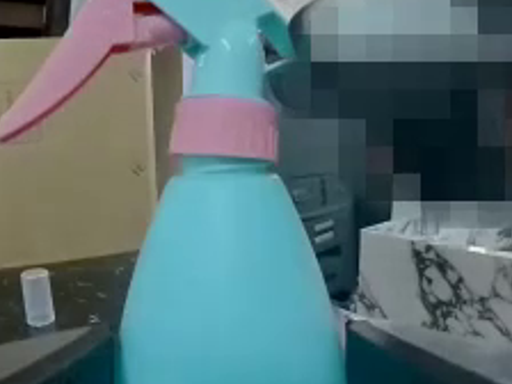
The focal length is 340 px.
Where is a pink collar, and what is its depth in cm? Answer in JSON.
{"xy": [225, 124], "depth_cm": 8.0}
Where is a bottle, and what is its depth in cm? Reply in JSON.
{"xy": [232, 362], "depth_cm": 6.9}
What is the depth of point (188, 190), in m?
0.083
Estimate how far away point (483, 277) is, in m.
0.495
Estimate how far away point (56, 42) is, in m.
0.358
